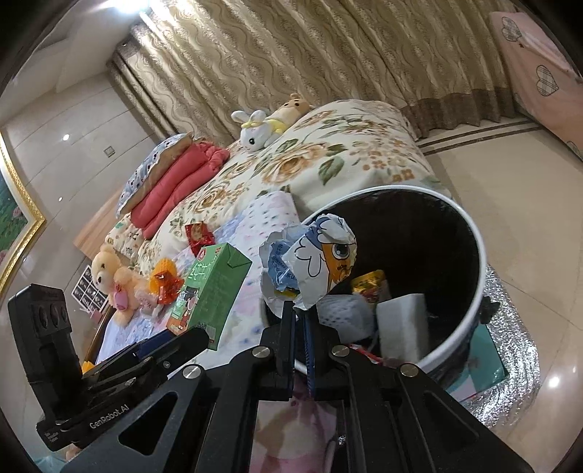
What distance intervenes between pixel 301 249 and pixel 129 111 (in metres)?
2.44

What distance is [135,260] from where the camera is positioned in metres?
1.12

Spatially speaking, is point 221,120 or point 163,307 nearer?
point 163,307

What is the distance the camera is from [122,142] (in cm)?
133.8

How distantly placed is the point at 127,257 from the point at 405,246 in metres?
1.46

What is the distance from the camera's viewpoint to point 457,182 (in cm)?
82.8

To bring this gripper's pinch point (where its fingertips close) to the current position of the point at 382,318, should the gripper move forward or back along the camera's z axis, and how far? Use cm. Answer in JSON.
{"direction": "forward", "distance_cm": 8.9}

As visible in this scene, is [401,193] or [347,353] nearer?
[347,353]

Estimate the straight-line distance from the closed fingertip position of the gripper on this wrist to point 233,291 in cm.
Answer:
6.6

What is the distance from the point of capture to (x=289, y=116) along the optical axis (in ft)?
2.68

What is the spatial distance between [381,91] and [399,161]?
3.664 feet

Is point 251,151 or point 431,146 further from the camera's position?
point 431,146

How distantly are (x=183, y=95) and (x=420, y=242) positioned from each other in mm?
1908

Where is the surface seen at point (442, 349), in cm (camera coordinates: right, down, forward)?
(8.3, 5.7, 9.9)

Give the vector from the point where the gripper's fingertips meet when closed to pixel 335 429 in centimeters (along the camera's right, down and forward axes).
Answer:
(3.6, 13.3, 2.9)

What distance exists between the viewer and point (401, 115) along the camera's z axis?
0.94 meters

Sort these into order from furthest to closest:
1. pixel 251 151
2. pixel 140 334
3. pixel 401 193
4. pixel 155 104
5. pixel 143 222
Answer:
pixel 155 104
pixel 143 222
pixel 251 151
pixel 140 334
pixel 401 193

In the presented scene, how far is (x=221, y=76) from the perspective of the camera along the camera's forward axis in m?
1.19

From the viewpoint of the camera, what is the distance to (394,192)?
0.22 meters

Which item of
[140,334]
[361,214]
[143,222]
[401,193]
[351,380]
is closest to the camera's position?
[351,380]

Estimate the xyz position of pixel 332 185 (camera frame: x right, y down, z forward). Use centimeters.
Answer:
(7.2, -12.9, 43.4)

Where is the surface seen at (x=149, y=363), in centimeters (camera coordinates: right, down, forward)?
(-9.1, 7.0, 10.3)

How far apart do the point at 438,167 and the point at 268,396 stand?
127.4cm

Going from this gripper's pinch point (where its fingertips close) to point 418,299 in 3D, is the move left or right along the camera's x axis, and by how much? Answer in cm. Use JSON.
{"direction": "right", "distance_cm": 11.9}

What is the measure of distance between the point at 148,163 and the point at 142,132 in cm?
120.1

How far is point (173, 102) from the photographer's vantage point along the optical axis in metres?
1.35

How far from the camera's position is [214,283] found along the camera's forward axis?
161 mm
